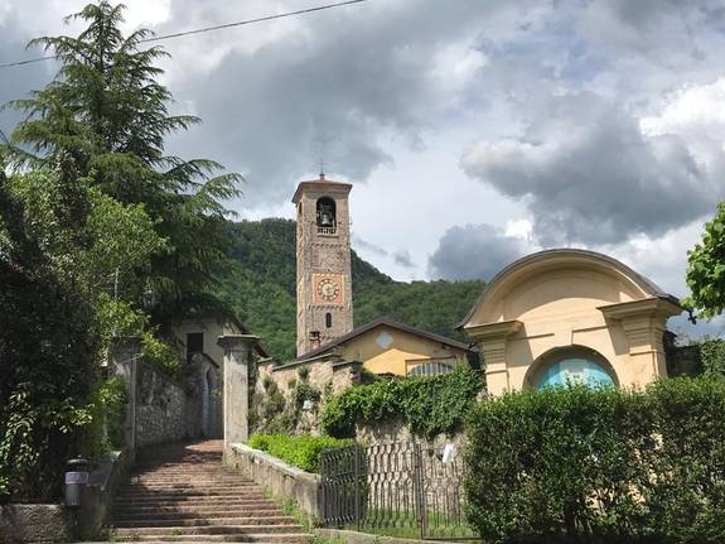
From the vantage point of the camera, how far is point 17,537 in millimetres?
10410

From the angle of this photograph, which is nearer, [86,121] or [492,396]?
[492,396]

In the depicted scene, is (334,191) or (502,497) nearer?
(502,497)

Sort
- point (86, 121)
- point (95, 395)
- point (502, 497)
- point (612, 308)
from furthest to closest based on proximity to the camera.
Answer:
point (86, 121) → point (612, 308) → point (95, 395) → point (502, 497)

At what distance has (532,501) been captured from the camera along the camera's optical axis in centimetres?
944

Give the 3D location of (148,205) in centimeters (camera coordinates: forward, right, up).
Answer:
(2662, -754, 235)

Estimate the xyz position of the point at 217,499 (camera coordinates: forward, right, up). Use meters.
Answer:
(15.15, -2.90, -4.54)

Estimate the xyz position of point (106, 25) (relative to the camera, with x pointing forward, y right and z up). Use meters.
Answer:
(27.88, -9.43, 9.06)

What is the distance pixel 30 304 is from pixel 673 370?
1115 cm

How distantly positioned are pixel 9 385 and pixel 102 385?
241cm

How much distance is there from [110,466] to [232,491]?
2.57m

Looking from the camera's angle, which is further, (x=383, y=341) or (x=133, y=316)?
(x=383, y=341)

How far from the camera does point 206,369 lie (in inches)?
1309

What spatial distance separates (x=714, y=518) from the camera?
8.58 m

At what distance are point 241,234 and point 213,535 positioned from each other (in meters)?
67.1

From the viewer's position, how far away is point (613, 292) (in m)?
14.5

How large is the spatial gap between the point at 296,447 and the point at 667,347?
295 inches

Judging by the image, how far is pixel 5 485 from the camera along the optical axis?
35.0 feet

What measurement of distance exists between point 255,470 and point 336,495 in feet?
17.4

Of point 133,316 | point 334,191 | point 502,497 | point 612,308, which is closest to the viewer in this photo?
point 502,497

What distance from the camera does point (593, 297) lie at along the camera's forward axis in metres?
14.7

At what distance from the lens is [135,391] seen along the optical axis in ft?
67.4

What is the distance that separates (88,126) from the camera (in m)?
26.4
